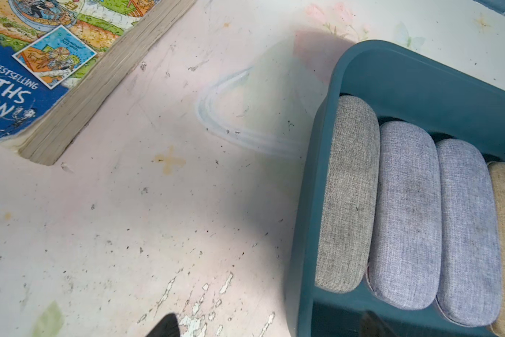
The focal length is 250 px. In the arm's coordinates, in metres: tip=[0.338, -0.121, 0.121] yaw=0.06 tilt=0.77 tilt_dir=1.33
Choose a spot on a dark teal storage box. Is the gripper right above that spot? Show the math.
Dark teal storage box: pixel (415, 90)
Spot straight below the gripper: (231, 275)
Offset right in the image: about 0.156 m
Offset up in the image: about 0.150 m
Image right, in the arm's axes = (cos(yaw), sin(yaw)) = (cos(0.06), sin(0.06)) = (0.998, 0.060)
Image up, in the arm's axes = (-sin(yaw), cos(yaw)) = (-0.060, 0.998)
Move = offset right * image right + offset up * image up = 0.156 * (0.998, 0.060) + 0.150 * (-0.060, 0.998) = (0.147, 0.159) m
Goal = tip + move = (0.338, -0.121) + (0.147, 0.159) = (0.485, 0.038) m
Length of the move = sqrt(0.147^2 + 0.159^2) = 0.217 m
Lined up (within 0.02 m)? 0.217 >= 0.02, so no
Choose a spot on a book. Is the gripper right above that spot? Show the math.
Book: pixel (36, 9)
Spot straight below the gripper: (231, 275)
Offset right in the image: about -0.152 m
Offset up in the image: about 0.177 m
Image right, in the arm's axes = (cos(yaw), sin(yaw)) = (cos(0.06), sin(0.06)) = (0.998, 0.060)
Image up, in the arm's axes = (-sin(yaw), cos(yaw)) = (-0.060, 0.998)
Move = offset right * image right + offset up * image up = -0.152 * (0.998, 0.060) + 0.177 * (-0.060, 0.998) = (-0.162, 0.168) m
Goal = tip + move = (0.338, -0.121) + (-0.162, 0.168) = (0.176, 0.047) m
Length of the move = sqrt((-0.162)^2 + 0.168^2) = 0.233 m
Lined up (within 0.02 m)? 0.233 >= 0.02, so no
